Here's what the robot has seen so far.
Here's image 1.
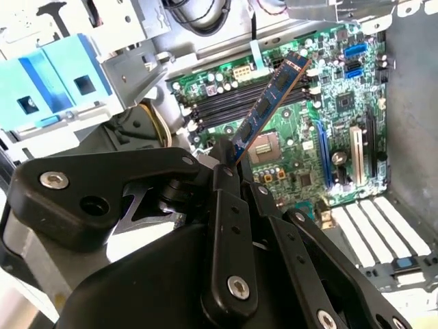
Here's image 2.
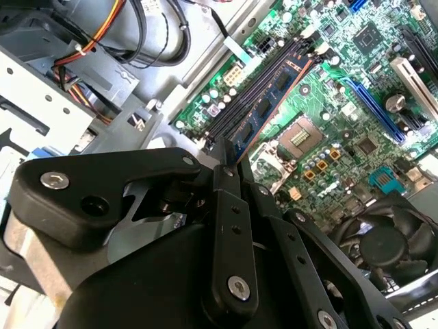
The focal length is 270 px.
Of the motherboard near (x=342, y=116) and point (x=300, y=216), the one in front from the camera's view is point (x=300, y=216).
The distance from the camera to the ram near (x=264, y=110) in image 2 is 14 centimeters.
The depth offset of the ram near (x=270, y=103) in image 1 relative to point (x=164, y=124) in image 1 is -21 centimeters.
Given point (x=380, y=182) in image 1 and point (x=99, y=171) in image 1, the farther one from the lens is point (x=380, y=182) in image 1.
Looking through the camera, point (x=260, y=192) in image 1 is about 12 centimeters away.
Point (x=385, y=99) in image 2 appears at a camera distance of 29 centimeters.
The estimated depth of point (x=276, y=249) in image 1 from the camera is 8 centimeters.
